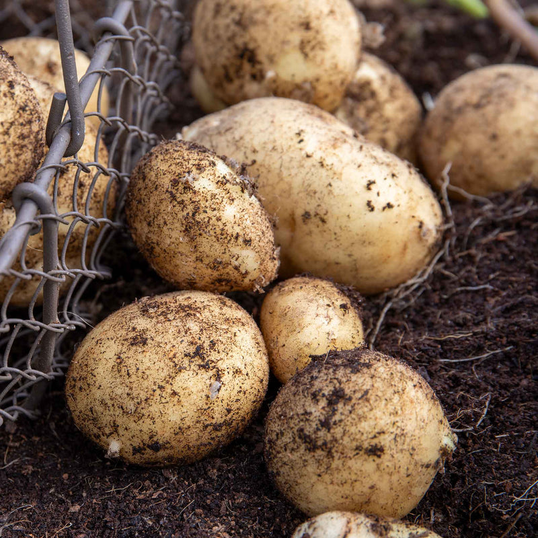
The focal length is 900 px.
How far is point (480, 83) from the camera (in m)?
0.382
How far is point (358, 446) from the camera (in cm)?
26.5
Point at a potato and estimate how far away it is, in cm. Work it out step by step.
Pixel: (329, 192)
Opposite edges: (220, 111), (424, 265)
Size in pixels = √((424 - 220)² + (265 - 111)²) = 256 px
Actual size ≈ 9.3 cm
Depth = focal length · actual size / size in pixels = 900 · 9.3 / 256 = 32.7 cm
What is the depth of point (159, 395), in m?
0.278
